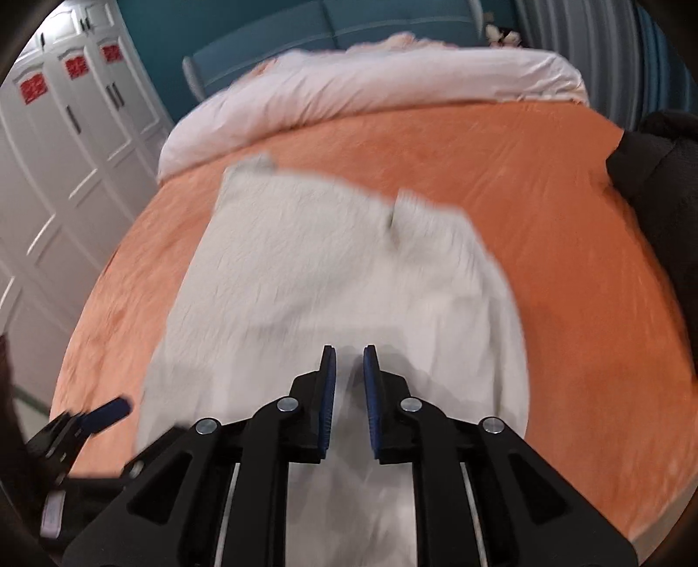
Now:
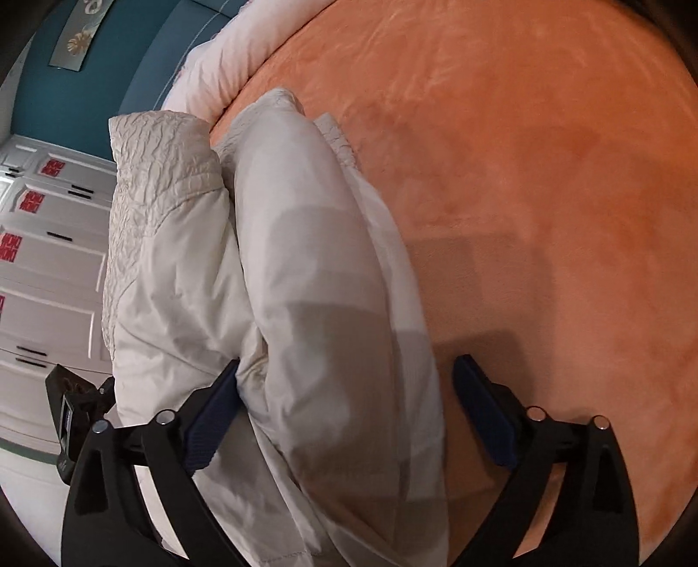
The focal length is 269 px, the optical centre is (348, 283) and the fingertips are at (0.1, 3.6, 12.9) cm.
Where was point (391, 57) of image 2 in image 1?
[499, 216]
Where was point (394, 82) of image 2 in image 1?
[496, 240]
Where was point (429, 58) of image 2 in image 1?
[521, 238]
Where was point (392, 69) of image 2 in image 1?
[498, 228]
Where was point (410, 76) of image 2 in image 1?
[507, 244]
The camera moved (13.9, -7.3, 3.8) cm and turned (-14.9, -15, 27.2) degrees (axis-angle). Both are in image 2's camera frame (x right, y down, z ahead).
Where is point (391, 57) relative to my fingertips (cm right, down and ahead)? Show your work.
Match in image 1: (499, 216)
Lens distortion: too large to triangulate
Depth ≈ 17.1 cm
Right of the camera ≈ 3.7 cm
Down from the camera ≈ -19.8 cm
Offset = (right, down, depth) - fingertips = (3.7, -19.8, 17.1) - (0.1, 3.6, 12.9) = (3.6, -23.4, 4.2) cm
Would closing now pinch that exact spot? no
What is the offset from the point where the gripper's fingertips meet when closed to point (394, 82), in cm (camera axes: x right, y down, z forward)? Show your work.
Match in image 1: (496, 240)
Lens distortion: too large to triangulate
Depth ≈ 15.9 cm
Right of the camera ≈ 3.4 cm
Down from the camera ≈ -15.1 cm
Offset = (right, down, depth) - fingertips = (3.4, -15.1, 15.9) - (0.1, 3.6, 12.9) = (3.3, -18.7, 3.0) cm
Would closing now pinch that exact spot? no
